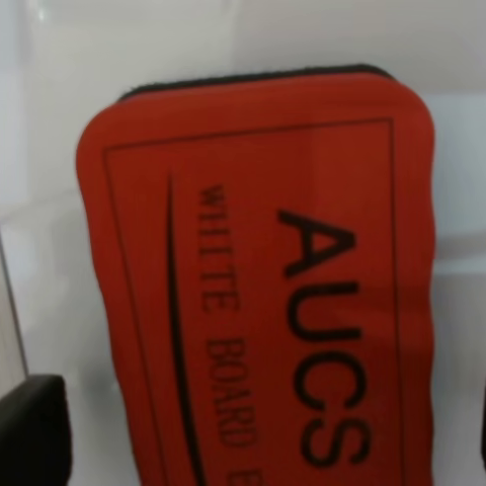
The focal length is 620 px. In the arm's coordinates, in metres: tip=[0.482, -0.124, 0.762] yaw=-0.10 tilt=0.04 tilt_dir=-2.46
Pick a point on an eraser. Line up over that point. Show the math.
Eraser: pixel (256, 274)
Where the gripper would land: (271, 398)
Offset right in the picture: about -0.003 m
Offset up in the picture: about 0.029 m
Picture right, in the arm's axes = (cos(yaw), sin(yaw)) = (cos(-0.10), sin(-0.10)) = (0.995, -0.100)
Picture up, in the arm's axes = (-sin(yaw), cos(yaw)) = (0.100, 0.995)
Move = offset right * picture right + offset up * picture up = -0.003 * (0.995, -0.100) + 0.029 * (0.100, 0.995) = (0.000, 0.029) m
Target = tip + move = (0.482, -0.124) + (0.000, 0.029) = (0.482, -0.095) m
Length of the move = sqrt(0.000^2 + 0.029^2) = 0.029 m
Already lined up (within 0.02 m)? 0.029 >= 0.02, so no
